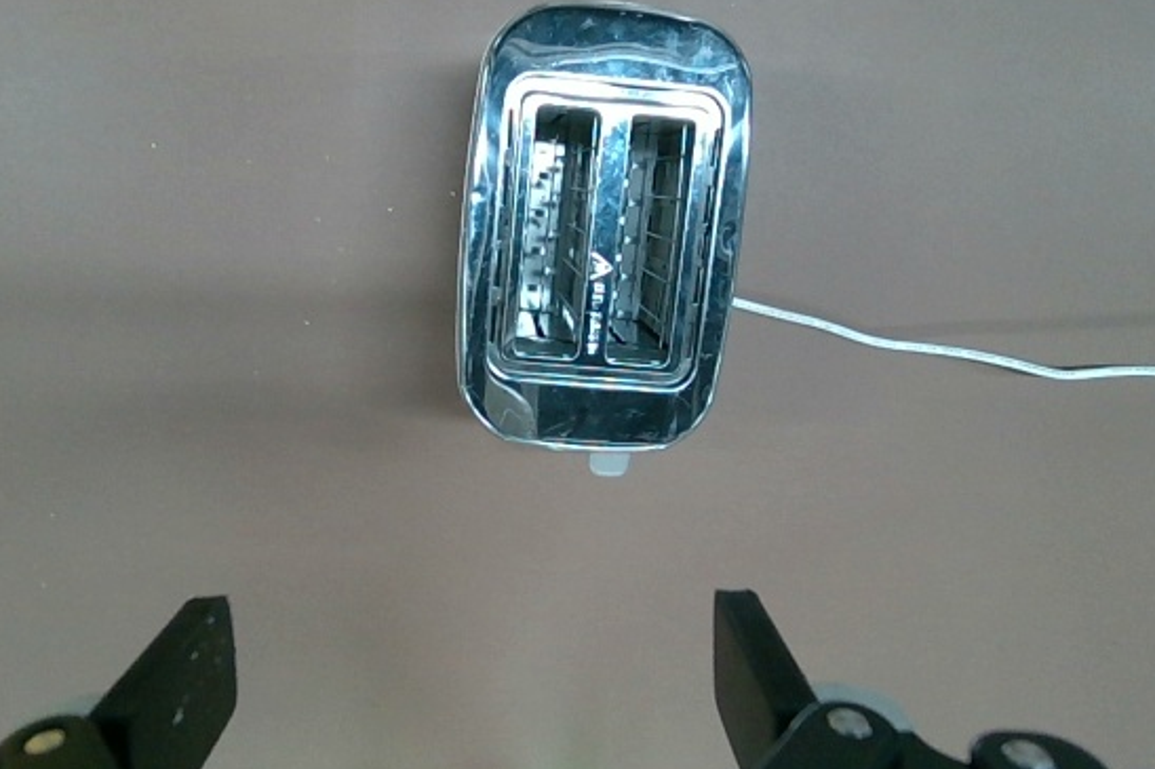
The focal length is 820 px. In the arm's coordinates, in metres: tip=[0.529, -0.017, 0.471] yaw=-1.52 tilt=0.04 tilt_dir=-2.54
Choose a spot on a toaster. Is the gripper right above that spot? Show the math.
Toaster: at (603, 241)
Where the gripper would land: (492, 337)
Error right in the image ≈ 0.063 m
Error up in the image ≈ 0.054 m
Image right, in the arm's axes = (cos(yaw), sin(yaw)) = (cos(-1.52), sin(-1.52)) = (0.051, -0.999)
Image up, in the arm's axes = (-sin(yaw), cos(yaw)) = (0.999, 0.051)
Move = error right * image right + error up * image up = 0.063 * (0.051, -0.999) + 0.054 * (0.999, 0.051) = (0.057, -0.060) m
Goal = tip + move = (0.529, -0.017) + (0.057, -0.060) = (0.586, -0.077) m
Distance to move = sqrt(0.057^2 + (-0.060)^2) = 0.083 m
Lined up (within 0.02 m)? 0.083 >= 0.02, so no
